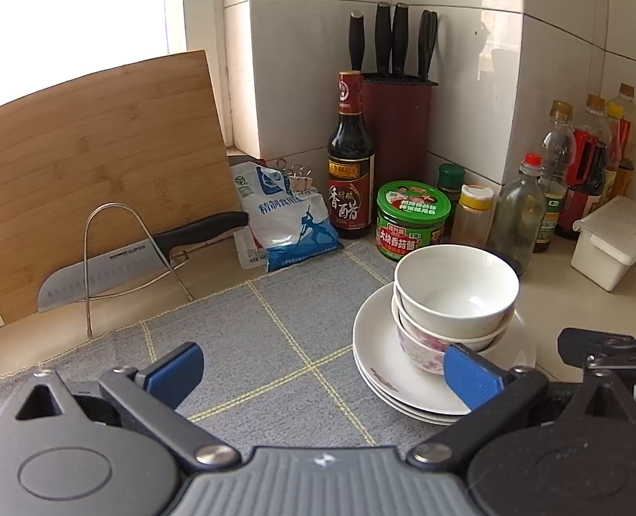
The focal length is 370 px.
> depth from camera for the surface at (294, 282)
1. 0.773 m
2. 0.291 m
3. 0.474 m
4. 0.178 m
3
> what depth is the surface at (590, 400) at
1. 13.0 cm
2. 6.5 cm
2
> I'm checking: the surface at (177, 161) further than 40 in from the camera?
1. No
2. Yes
1
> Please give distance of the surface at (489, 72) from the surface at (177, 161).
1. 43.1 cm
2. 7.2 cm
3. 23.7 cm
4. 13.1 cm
1
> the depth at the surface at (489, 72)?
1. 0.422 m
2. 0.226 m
1
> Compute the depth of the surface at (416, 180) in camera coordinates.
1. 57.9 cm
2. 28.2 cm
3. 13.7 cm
1
